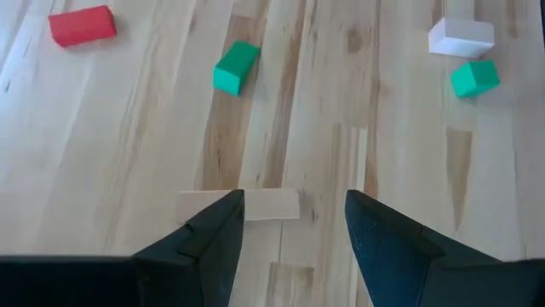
| range to the green block located at column 236, row 66 from gripper tips (cm) | 22.3 |
| range to the red block located at column 81, row 25 from gripper tips (cm) | 32.8 |
| range to the plain wood block located at column 271, row 205 from gripper tips (cm) | 16.8 |
